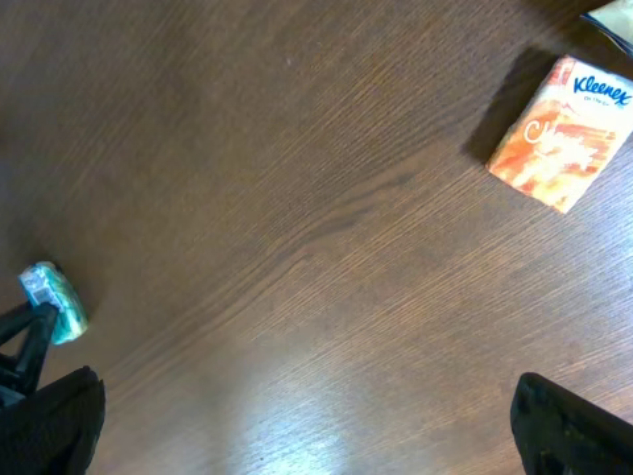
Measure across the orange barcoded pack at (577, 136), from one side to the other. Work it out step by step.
Physical span ≈ 5.3 cm
Edge pixels: (531, 103), (609, 159)
Span in the image = √((609 − 531)² + (159 − 103)²) = 96 px
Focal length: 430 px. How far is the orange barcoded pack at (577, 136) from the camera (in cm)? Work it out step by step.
Distance from the camera = focal length × physical span ÷ span in the image = 430 × 5.3 ÷ 96 = 23.7 cm
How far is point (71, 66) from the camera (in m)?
0.340
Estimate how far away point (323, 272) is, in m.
0.339
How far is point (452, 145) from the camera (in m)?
0.283
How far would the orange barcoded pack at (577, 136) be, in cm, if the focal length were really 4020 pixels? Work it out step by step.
Distance from the camera = focal length × physical span ÷ span in the image = 4020 × 5.3 ÷ 96 = 221.9 cm
